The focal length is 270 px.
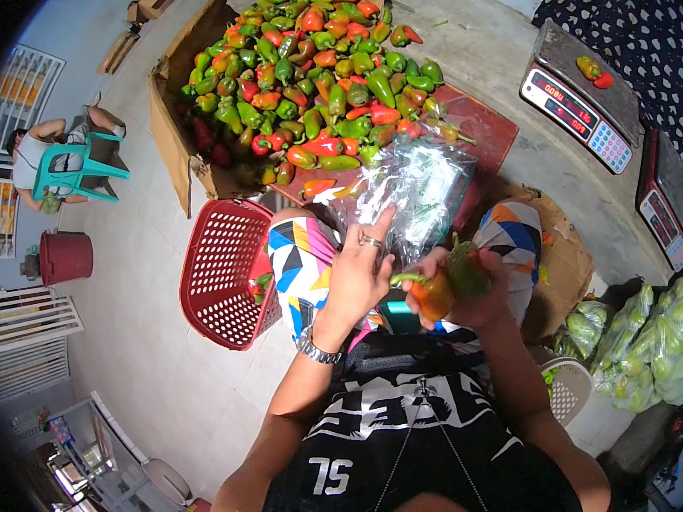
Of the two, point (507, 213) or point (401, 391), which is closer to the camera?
point (401, 391)

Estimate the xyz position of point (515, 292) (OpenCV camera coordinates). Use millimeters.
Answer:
(285, 61, 364)

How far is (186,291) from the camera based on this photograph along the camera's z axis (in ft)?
2.41

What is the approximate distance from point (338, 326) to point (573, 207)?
755 mm

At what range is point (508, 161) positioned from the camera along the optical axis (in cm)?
65.6

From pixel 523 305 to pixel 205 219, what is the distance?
81.4 centimetres

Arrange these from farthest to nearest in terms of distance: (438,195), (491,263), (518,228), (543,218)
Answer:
(543,218), (438,195), (518,228), (491,263)

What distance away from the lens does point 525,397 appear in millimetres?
276

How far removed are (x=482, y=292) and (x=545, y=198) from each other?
57.4 cm

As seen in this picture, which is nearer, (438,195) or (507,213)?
(507,213)

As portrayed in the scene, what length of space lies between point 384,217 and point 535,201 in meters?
0.59

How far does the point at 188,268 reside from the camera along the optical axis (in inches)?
28.41

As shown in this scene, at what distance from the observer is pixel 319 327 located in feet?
1.21

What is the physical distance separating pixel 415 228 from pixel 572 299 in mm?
642

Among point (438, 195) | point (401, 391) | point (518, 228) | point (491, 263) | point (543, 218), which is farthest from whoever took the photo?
point (543, 218)

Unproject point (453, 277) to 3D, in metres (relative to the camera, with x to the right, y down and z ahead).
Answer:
(0.130, 0.025, 0.288)

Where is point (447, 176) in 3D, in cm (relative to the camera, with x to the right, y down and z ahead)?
(21.4, -16.3, 49.1)

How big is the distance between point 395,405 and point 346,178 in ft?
1.50

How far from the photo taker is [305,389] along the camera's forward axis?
35.7 cm

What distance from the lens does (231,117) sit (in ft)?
1.57

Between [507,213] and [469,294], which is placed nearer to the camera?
[469,294]

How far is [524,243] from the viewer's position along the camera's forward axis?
35.8 cm

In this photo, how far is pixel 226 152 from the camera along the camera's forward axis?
53.9 centimetres
